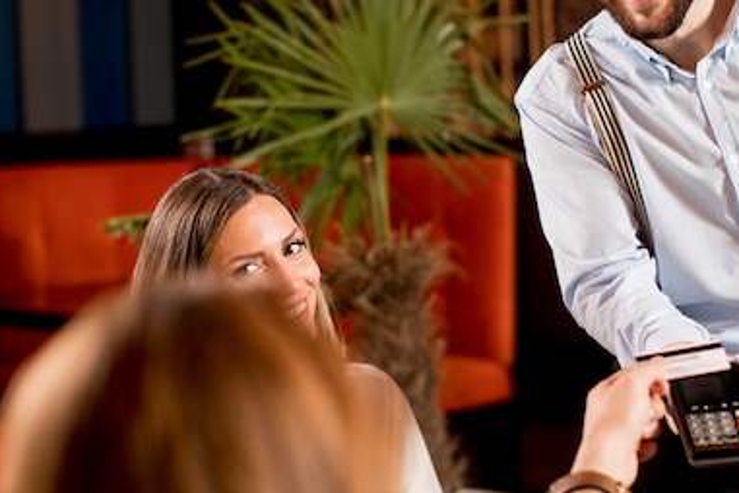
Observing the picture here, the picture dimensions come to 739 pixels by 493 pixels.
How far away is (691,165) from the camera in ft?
7.13

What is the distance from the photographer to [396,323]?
13.3ft

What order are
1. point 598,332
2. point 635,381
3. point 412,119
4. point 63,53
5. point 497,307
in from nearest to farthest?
point 635,381 → point 598,332 → point 412,119 → point 497,307 → point 63,53

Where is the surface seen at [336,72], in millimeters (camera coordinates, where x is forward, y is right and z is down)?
(3954, -78, -411)

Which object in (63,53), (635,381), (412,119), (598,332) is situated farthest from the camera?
(63,53)

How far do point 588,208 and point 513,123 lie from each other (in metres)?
1.92

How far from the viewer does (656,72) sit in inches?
87.2

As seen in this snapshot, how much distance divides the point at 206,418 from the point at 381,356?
3.17 m

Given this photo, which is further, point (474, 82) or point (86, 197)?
point (86, 197)

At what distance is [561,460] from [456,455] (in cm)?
84

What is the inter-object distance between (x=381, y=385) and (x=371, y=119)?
183cm

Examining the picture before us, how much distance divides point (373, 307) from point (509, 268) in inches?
37.5

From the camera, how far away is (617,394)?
1.44 metres

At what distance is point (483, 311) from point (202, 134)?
0.98 m

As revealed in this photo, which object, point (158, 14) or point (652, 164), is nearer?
point (652, 164)

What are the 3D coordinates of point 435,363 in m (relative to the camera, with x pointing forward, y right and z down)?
(4.10, 0.16, 0.29)

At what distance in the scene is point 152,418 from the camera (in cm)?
89

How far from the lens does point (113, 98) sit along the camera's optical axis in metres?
5.96

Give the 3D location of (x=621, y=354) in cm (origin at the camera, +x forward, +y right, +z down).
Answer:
(211, 32, 14)

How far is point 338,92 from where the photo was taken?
3957 mm

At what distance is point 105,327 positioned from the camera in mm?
936

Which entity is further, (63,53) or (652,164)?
(63,53)

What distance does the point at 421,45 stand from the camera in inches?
158
